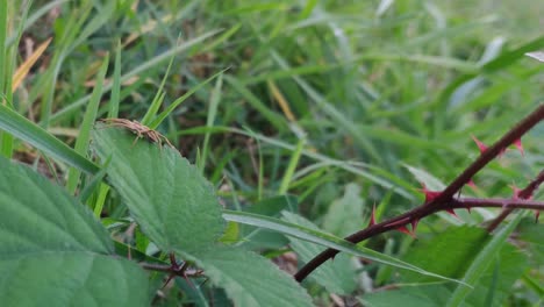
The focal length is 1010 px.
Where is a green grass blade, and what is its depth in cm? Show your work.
Location: (321, 238)
Endpoints: (223, 211), (463, 283)
Apparent size = √((463 - 223)² + (283 - 211)²) = 251 px
True size ≈ 10.6 cm
Distance = focal length · true size / apparent size = 1010 · 10.6 / 251 = 42.7 cm
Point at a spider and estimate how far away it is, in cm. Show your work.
Location: (138, 130)
Endpoints: (101, 119), (173, 147)
Apparent size = √((173 - 101)² + (147 - 119)²) = 77 px
True size ≈ 3.1 cm
Distance = focal length · true size / apparent size = 1010 · 3.1 / 77 = 40.7 cm
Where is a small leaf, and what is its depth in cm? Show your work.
Location: (160, 191)
Endpoints: (97, 126), (213, 242)
Apparent size = √((213 - 97)² + (242 - 126)²) = 164 px
True size ≈ 6.3 cm
Distance = focal length · true size / apparent size = 1010 · 6.3 / 164 = 38.8 cm
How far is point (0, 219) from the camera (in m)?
0.35
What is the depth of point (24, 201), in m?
0.36
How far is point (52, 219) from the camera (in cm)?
36.1
